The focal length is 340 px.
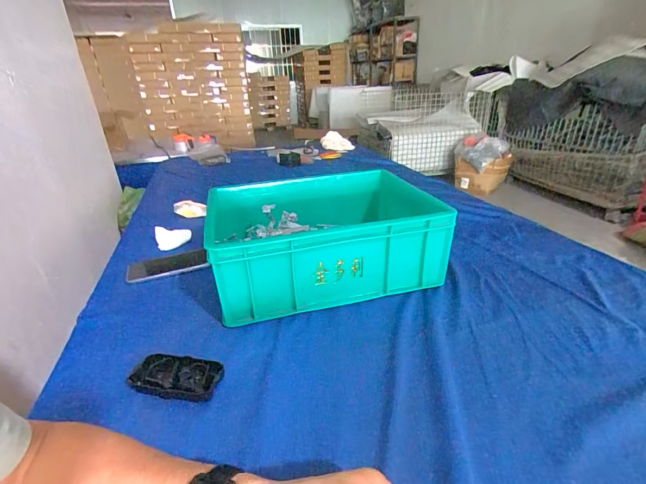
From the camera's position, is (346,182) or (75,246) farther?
(75,246)

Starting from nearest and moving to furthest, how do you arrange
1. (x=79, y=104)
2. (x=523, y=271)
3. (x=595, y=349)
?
1. (x=595, y=349)
2. (x=523, y=271)
3. (x=79, y=104)

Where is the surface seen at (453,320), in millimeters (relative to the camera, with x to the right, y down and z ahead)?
(207, 125, 539)

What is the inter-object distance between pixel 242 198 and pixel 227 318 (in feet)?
0.971

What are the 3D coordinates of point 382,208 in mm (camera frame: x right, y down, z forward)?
(142, -80, 811)

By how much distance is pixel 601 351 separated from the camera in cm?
46.4

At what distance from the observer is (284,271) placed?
0.526m

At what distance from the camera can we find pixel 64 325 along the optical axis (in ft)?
3.051

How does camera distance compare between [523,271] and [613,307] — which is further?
[523,271]

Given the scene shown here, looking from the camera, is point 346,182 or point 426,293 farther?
point 346,182

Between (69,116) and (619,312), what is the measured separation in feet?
5.449

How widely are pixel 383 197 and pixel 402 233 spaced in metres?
0.269

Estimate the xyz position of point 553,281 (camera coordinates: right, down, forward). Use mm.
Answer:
(423, 73, 621)

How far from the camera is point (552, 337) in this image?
0.490 meters

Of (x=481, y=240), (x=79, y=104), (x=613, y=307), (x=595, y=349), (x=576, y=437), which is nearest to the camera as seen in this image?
(x=576, y=437)

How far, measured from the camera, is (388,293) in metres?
0.600

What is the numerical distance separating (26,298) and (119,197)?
633 millimetres

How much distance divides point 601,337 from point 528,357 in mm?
127

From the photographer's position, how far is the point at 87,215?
1.230 meters

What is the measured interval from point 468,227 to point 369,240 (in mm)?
414

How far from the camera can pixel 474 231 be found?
2.700 feet

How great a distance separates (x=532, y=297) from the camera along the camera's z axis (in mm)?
574

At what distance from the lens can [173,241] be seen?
80.8 centimetres
